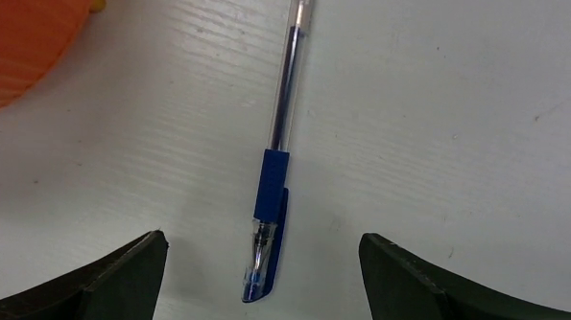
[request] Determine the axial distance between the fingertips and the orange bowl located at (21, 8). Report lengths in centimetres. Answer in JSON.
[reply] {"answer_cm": 1.8}
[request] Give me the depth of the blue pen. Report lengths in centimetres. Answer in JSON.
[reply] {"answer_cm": 15.6}
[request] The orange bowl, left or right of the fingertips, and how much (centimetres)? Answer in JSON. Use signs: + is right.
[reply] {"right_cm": -6.3}
